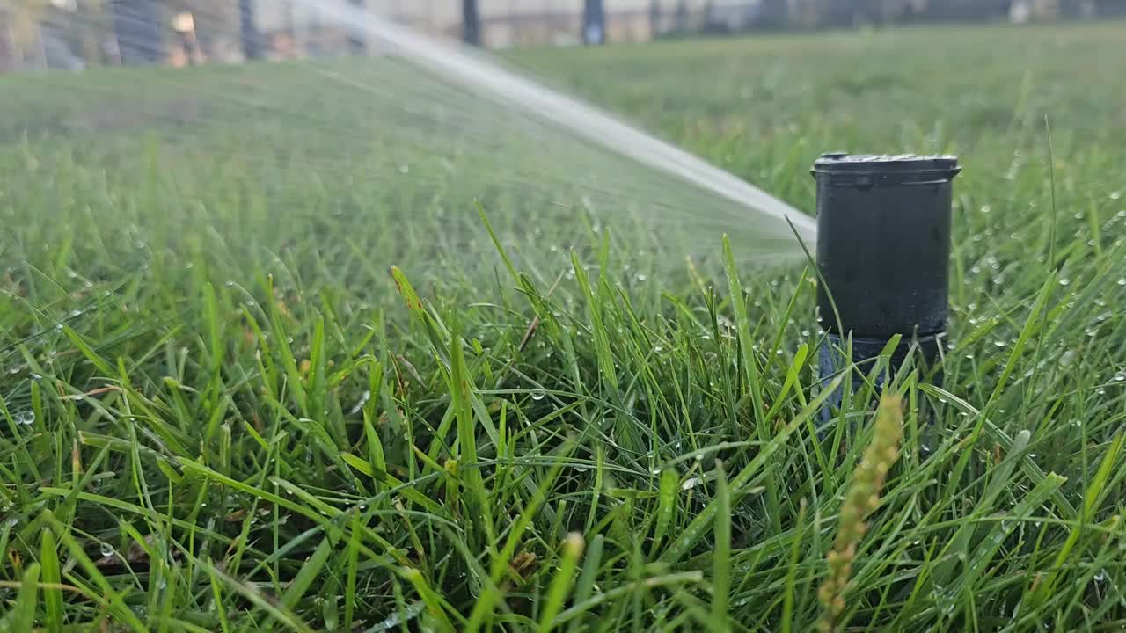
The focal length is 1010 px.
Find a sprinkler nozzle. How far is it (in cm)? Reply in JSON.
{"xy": [881, 253], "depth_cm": 28.6}
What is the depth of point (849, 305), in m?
0.297
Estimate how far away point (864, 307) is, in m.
0.294
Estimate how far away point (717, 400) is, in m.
0.297
